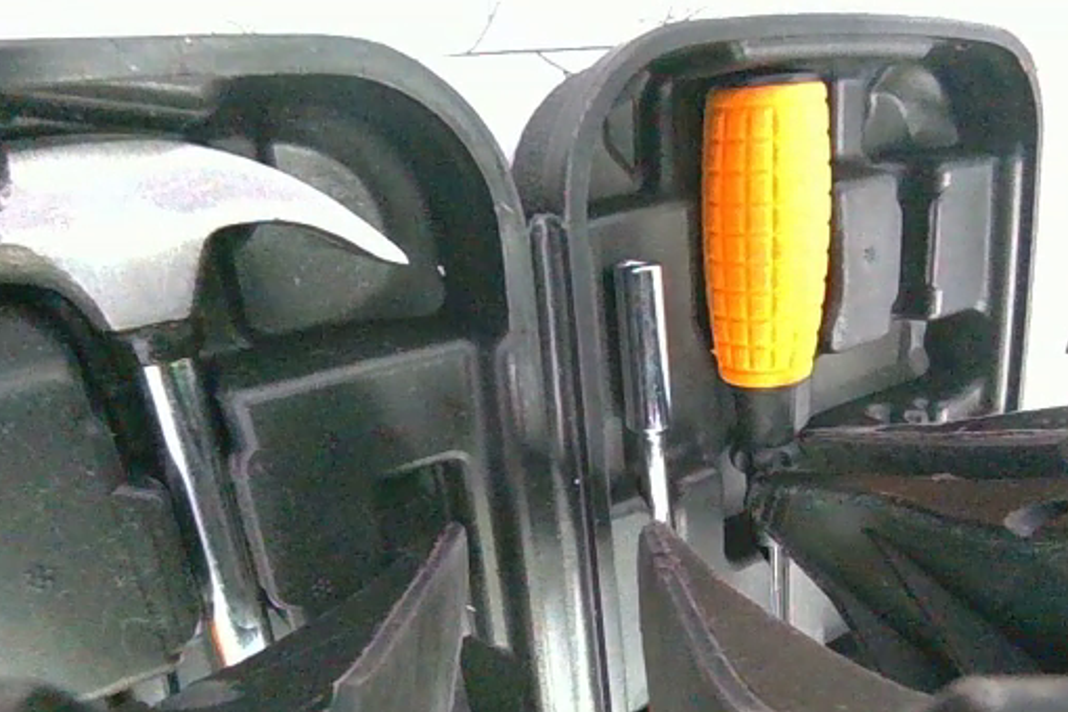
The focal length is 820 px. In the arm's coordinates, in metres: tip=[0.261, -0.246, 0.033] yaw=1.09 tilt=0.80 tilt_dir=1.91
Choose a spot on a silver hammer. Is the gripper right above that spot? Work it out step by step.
Silver hammer: pixel (164, 227)
Spot straight below the gripper: (547, 538)
Error right in the picture ≈ -0.056 m
Error up in the picture ≈ 0.058 m
Picture right, in the arm's axes = (cos(yaw), sin(yaw)) = (cos(1.09), sin(1.09)) = (0.462, 0.887)
Picture up, in the arm's axes = (-sin(yaw), cos(yaw)) = (-0.887, 0.462)
Move = error right * picture right + error up * picture up = -0.056 * (0.462, 0.887) + 0.058 * (-0.887, 0.462) = (-0.077, -0.023) m
New position = tip + move = (0.261, -0.246) + (-0.077, -0.023) = (0.184, -0.269) m
Distance to move = sqrt((-0.077)^2 + (-0.023)^2) = 0.080 m
Lined up (within 0.02 m)? 0.080 >= 0.02, so no
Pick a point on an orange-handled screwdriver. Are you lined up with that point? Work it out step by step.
Orange-handled screwdriver: pixel (765, 227)
Spot straight below the gripper: (547, 538)
Error right in the picture ≈ 0.058 m
Error up in the picture ≈ 0.053 m
Picture right, in the arm's axes = (cos(yaw), sin(yaw)) = (cos(1.09), sin(1.09)) = (0.462, 0.887)
Picture up, in the arm's axes = (-sin(yaw), cos(yaw)) = (-0.887, 0.462)
Move = error right * picture right + error up * picture up = 0.058 * (0.462, 0.887) + 0.053 * (-0.887, 0.462) = (-0.020, 0.076) m
New position = tip + move = (0.261, -0.246) + (-0.020, 0.076) = (0.241, -0.170) m
Distance to move = sqrt((-0.020)^2 + 0.076^2) = 0.079 m
Lined up (within 0.02 m)? 0.079 >= 0.02, so no
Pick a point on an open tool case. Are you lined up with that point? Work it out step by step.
Open tool case: pixel (943, 151)
Spot straight below the gripper: (547, 538)
Error right in the picture ≈ 0.126 m
Error up in the picture ≈ 0.068 m
Picture right, in the arm's axes = (cos(yaw), sin(yaw)) = (cos(1.09), sin(1.09)) = (0.462, 0.887)
Picture up, in the arm's axes = (-sin(yaw), cos(yaw)) = (-0.887, 0.462)
Move = error right * picture right + error up * picture up = 0.126 * (0.462, 0.887) + 0.068 * (-0.887, 0.462) = (-0.002, 0.143) m
New position = tip + move = (0.261, -0.246) + (-0.002, 0.143) = (0.259, -0.103) m
Distance to move = sqrt((-0.002)^2 + 0.143^2) = 0.143 m
Lined up (within 0.02 m)? 0.143 >= 0.02, so no
